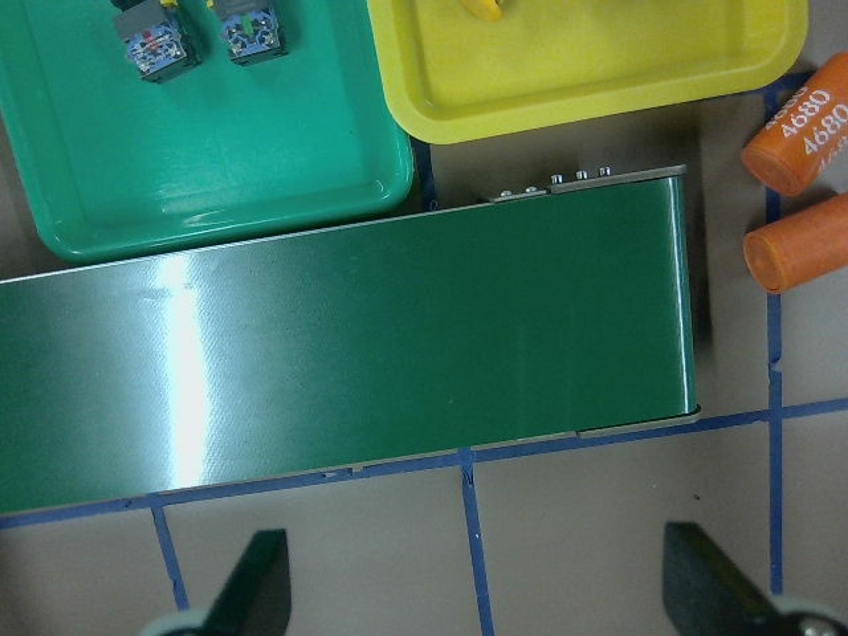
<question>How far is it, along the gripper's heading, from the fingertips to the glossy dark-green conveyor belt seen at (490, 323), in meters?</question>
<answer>Something like 0.221 meters.</answer>
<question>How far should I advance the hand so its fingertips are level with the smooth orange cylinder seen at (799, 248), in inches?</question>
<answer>9.9 inches.</answer>
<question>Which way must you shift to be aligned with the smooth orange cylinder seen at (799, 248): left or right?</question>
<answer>For the smooth orange cylinder seen at (799, 248), it's right.</answer>
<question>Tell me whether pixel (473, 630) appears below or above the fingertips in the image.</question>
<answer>Pixel (473, 630) appears below the fingertips in the image.</answer>
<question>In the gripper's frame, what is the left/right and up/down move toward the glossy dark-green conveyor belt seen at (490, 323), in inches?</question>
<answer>Aligning the claw with the glossy dark-green conveyor belt seen at (490, 323) in gripper coordinates takes 1.0 inches to the right and 1.2 inches up.</answer>
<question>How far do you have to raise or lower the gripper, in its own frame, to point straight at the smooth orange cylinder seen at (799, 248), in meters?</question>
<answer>The gripper's vertical error to the smooth orange cylinder seen at (799, 248), expressed in its own frame, is 0.076 meters up.</answer>
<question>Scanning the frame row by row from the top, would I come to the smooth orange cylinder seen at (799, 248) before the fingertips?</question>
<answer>Yes.</answer>
